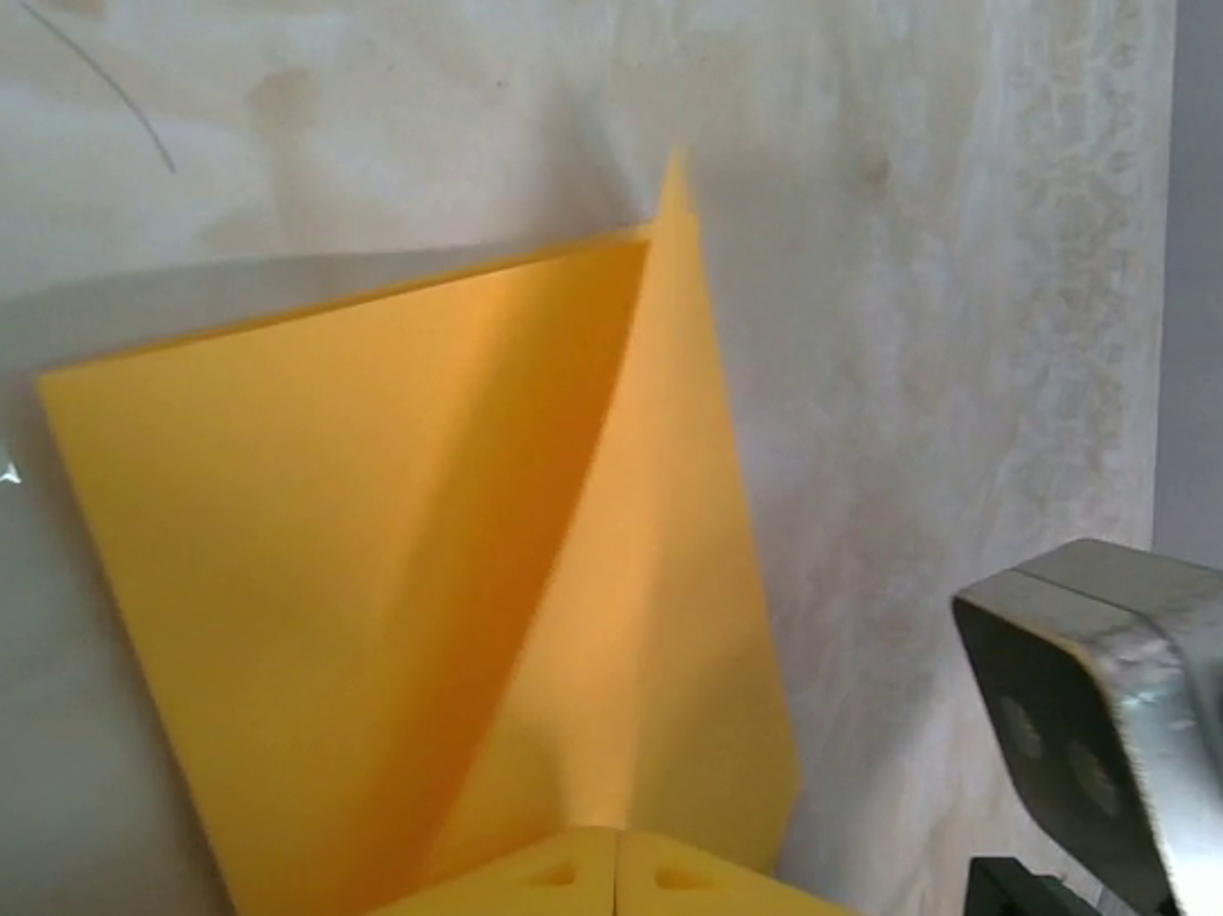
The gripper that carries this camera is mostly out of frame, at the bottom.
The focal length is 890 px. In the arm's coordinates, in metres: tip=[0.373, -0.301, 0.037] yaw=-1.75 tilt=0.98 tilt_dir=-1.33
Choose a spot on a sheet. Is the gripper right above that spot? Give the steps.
Sheet: pixel (400, 565)
Going straight down, the gripper lands at: (477, 823)
Error right in the picture ≈ -0.011 m
Error up in the picture ≈ 0.032 m
Picture right, in the arm's axes = (cos(yaw), sin(yaw)) = (cos(-1.75), sin(-1.75)) = (-0.178, -0.984)
Picture up, in the arm's axes = (-sin(yaw), cos(yaw)) = (0.984, -0.178)
Move = error right * picture right + error up * picture up = -0.011 * (-0.178, -0.984) + 0.032 * (0.984, -0.178) = (0.033, 0.005) m
New position = tip + move = (0.373, -0.301) + (0.033, 0.005) = (0.406, -0.296) m
Distance to move = sqrt(0.033^2 + 0.005^2) = 0.033 m
Lined up (within 0.02 m)? 0.033 >= 0.02, so no
